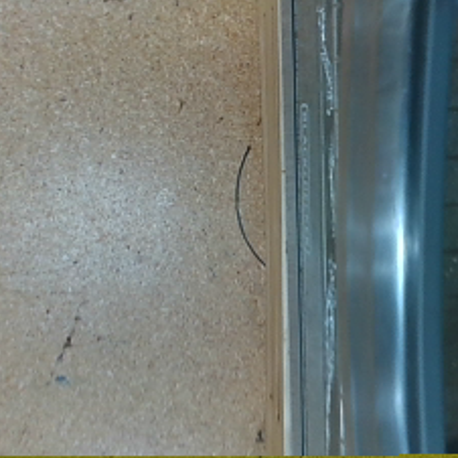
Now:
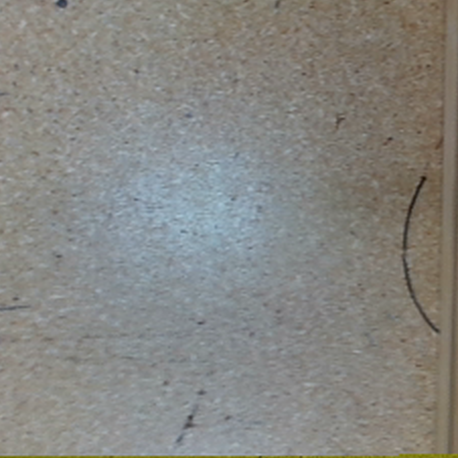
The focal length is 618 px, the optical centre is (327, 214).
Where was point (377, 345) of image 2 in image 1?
[219, 276]
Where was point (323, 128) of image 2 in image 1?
[169, 110]
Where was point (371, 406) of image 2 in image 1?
[216, 325]
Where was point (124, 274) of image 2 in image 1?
[13, 224]
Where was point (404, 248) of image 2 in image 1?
[236, 201]
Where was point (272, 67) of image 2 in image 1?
[128, 64]
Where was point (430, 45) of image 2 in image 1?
[248, 49]
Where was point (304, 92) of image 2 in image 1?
[154, 82]
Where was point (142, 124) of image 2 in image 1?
[26, 106]
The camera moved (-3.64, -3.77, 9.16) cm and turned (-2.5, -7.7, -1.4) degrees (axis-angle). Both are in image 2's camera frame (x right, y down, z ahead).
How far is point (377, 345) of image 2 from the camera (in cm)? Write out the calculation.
Match in image 1: (219, 276)
Lens distortion: small
Corrected for the turn = (219, 276) rotated by (2.5, 7.7, 1.4) degrees = (302, 247)
Shift in y = 247 − 345 = -98 px
Pixels from centre = 247 − 214 = 33 px
Depth = (focal length × move down − pixels from centre × move ahead) / shift = (618 × (-3.77) − 33 × 9.16) / (-98) = (-2329.86 − 302.28) / (-98) = -2632.14 / (-98) = 26.9 cm
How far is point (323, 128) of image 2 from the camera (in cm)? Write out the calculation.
Match in image 1: (169, 110)
Lens distortion: small
Corrected for the turn = (169, 110) rotated by (2.5, 7.7, 1.4) degrees = (257, 82)
Shift in x = 257 − 323 = -66 px
Pixels from centre = 257 − 327 = -70 px
Depth = (focal length × move right − pixels from centre × move ahead) / shift = (618 × (-3.64) − (-70) × 9.16) / (-66) = (-2249.52 − (-641.2)) / (-66) = -1608.32 / (-66) = 24.4 cm
